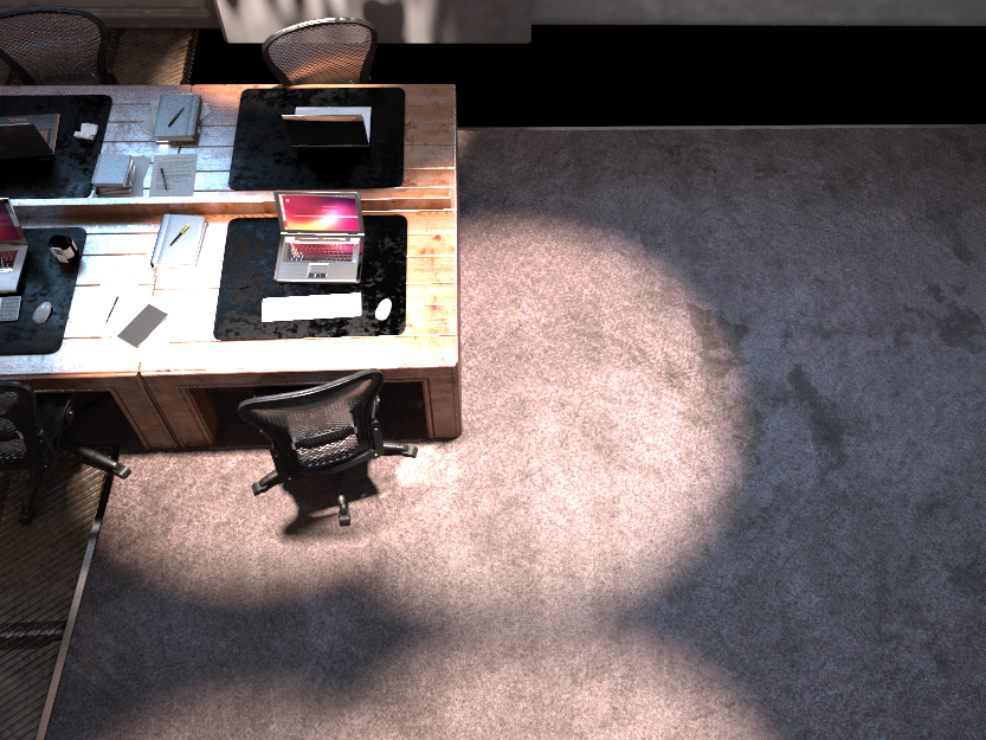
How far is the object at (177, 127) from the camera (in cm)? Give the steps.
Endpoints: (145, 117), (207, 117)
Actual size: about 31.1 cm
Size in the image = 207 - 145 = 62 px
Focal length: about 1050 px
Depth = focal length * actual size / size in the image = 1050 * 31.1 / 62 = 526.7 cm
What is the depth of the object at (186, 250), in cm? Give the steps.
Endpoints: (151, 258), (223, 258)
Actual size: about 33.2 cm
Size in the image = 223 - 151 = 72 px
Depth = focal length * actual size / size in the image = 1050 * 33.2 / 72 = 484.2 cm
